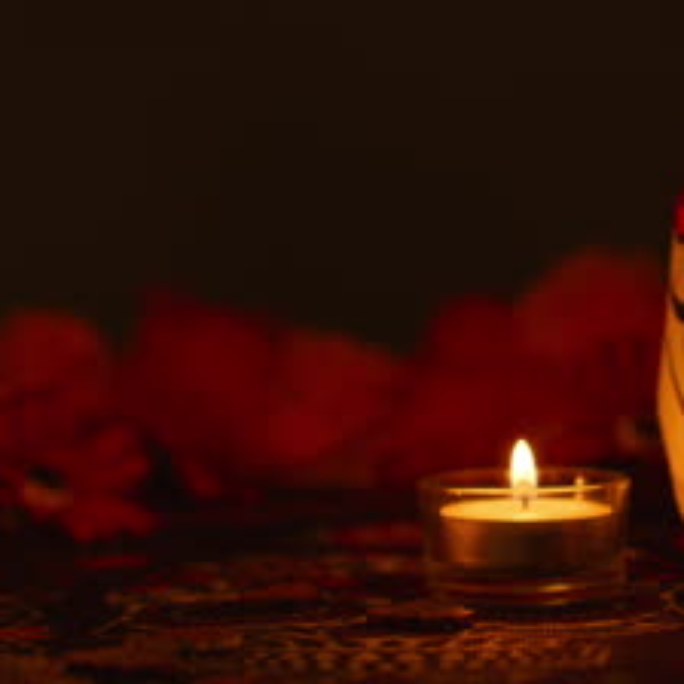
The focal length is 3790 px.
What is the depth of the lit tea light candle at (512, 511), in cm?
79.8
